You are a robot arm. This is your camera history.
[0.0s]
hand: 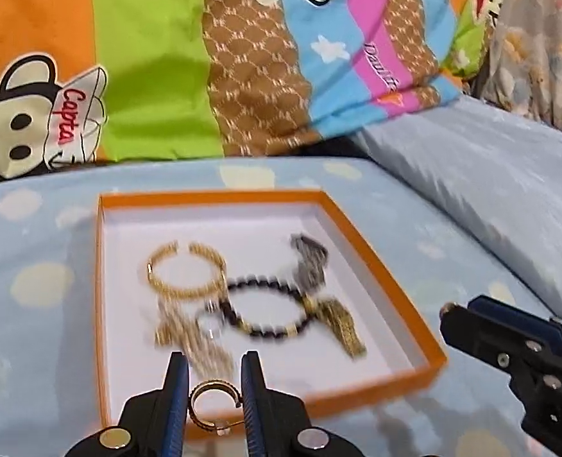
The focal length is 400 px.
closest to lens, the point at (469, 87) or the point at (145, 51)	the point at (145, 51)
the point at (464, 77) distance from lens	95 cm
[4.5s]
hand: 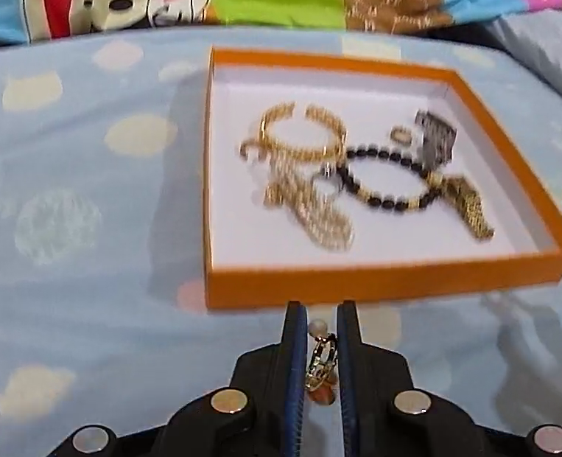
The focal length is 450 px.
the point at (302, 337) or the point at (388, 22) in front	the point at (302, 337)
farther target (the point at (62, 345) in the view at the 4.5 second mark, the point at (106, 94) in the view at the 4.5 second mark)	the point at (106, 94) in the view at the 4.5 second mark
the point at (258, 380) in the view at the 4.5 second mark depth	9 cm
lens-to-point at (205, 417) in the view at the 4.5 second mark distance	8 cm
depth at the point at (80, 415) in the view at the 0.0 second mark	18 cm
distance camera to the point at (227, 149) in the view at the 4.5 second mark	29 cm
